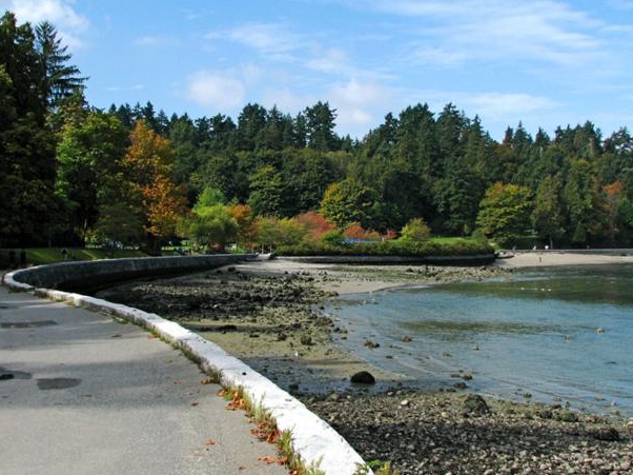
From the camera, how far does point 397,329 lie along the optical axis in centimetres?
2403

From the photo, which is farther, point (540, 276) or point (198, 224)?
point (198, 224)

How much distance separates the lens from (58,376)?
32.3 ft

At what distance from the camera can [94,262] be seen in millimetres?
41338

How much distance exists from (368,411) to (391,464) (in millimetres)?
3454

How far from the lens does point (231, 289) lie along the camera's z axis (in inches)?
1597

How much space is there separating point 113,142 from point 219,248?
850 inches

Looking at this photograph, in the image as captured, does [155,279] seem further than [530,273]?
No

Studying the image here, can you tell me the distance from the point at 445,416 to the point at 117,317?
30.6ft

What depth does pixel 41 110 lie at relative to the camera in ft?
154

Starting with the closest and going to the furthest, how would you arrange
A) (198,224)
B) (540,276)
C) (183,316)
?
1. (183,316)
2. (540,276)
3. (198,224)

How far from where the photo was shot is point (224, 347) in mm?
17732

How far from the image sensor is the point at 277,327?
2297cm

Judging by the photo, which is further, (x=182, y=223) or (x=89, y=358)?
(x=182, y=223)

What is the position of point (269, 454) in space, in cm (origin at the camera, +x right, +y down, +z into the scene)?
(-42, 193, 618)

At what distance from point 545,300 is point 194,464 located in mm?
32990

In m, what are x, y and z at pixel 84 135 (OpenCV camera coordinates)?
(-19.63, -8.65, 57.53)

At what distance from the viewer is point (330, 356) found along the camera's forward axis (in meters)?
17.2

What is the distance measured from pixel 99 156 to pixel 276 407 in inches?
2135

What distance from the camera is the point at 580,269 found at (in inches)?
3035

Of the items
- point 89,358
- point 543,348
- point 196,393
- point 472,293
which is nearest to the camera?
point 196,393

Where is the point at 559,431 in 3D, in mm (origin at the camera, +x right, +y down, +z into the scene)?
(3479, 2760, 9810)

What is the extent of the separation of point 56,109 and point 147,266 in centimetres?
3191
